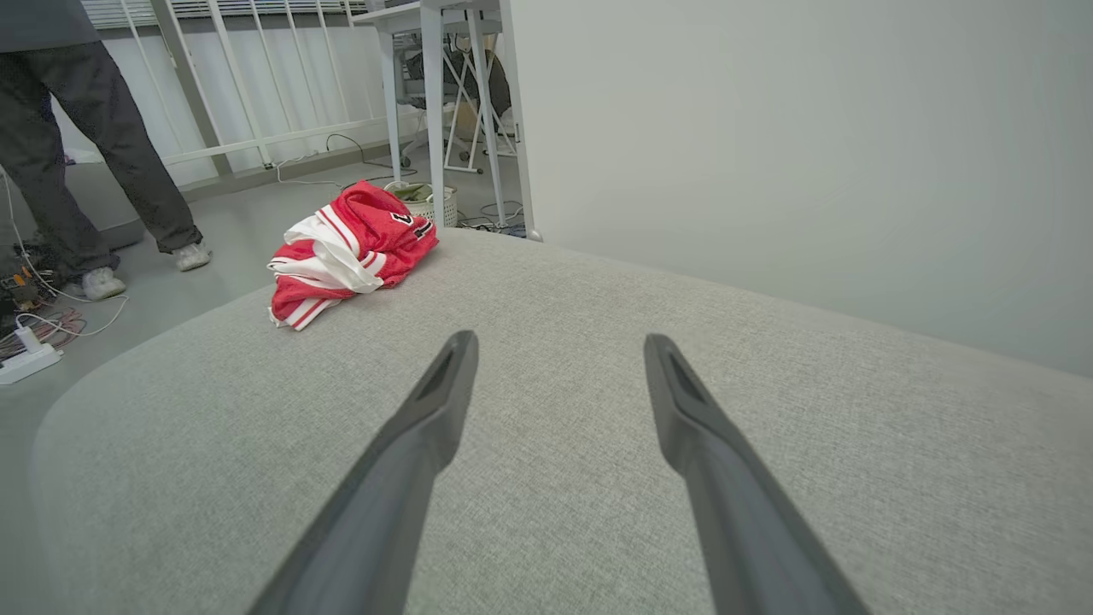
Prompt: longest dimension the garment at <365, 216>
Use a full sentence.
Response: Measured end to end, the garment at <365, 216> is approximately 16.8 centimeters.

